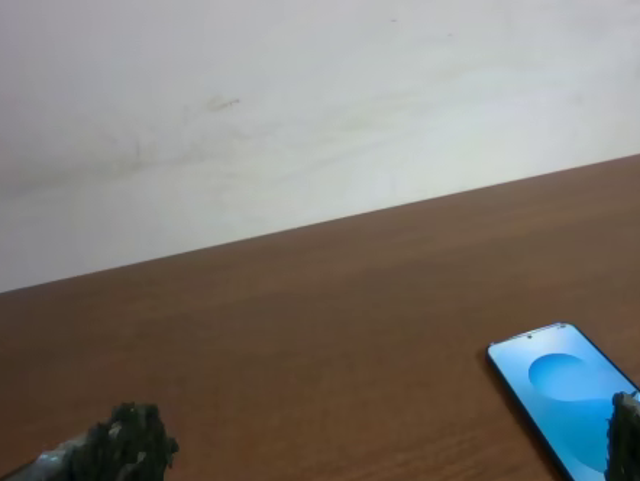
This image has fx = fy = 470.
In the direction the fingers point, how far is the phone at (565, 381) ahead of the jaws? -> Approximately 18.1 centimeters.
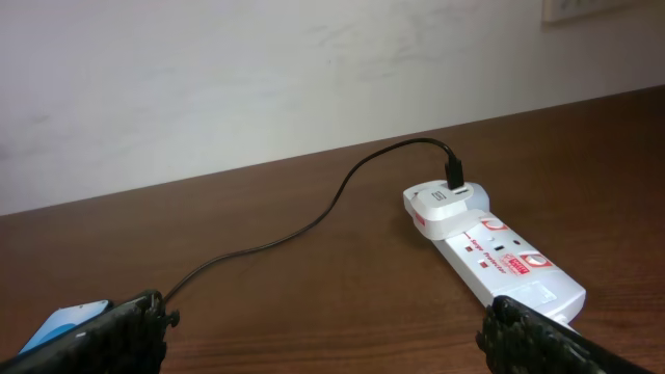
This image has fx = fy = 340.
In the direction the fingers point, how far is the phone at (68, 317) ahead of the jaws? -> Approximately 20.1 centimeters.
